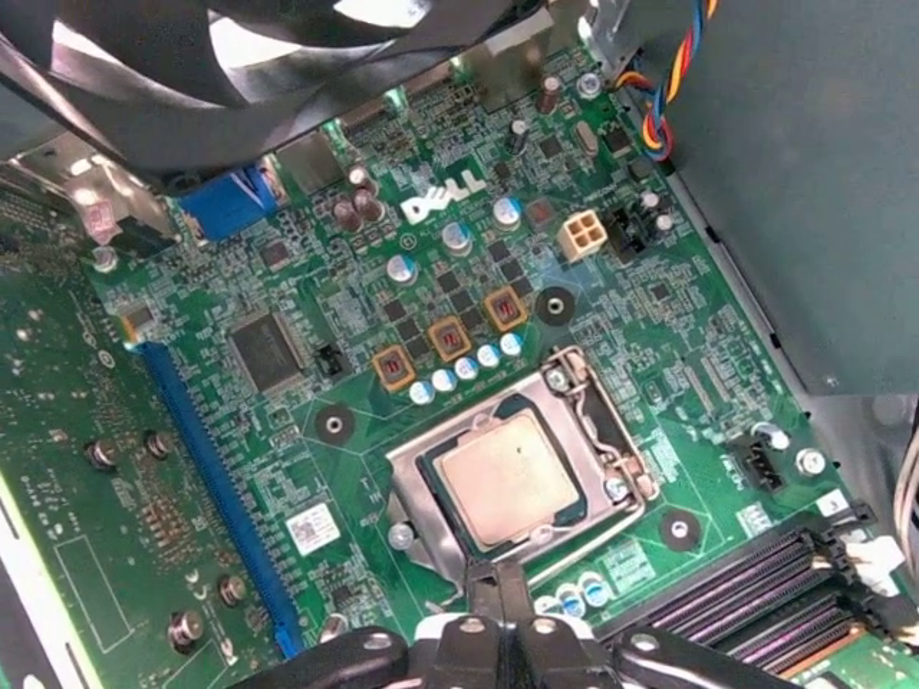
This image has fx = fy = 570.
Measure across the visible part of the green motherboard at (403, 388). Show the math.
Real span ≈ 18.3 cm
Edges: (19, 511), (728, 285)
Span in pixels = √((728 - 19)² + (511 - 285)²) = 744 px
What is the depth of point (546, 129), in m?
0.18
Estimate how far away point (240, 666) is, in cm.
13.1
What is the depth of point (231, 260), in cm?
17.5
